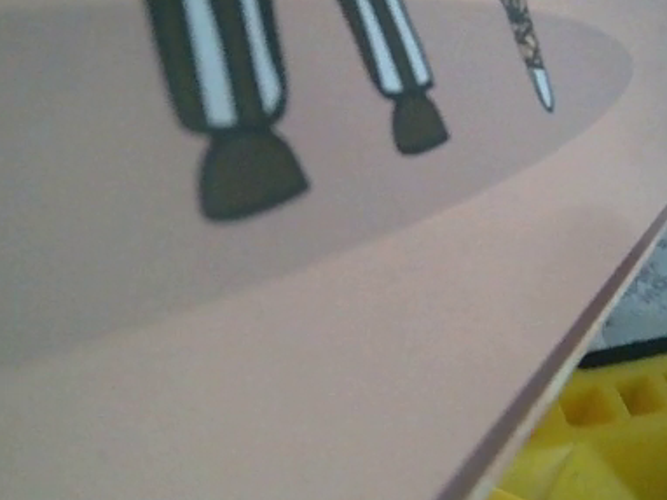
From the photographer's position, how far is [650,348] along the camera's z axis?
15.5 centimetres

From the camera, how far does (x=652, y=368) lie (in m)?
0.15

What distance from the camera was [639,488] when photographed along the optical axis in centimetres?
14.7

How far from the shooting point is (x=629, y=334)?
1.992 feet

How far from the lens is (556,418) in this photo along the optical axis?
144 mm
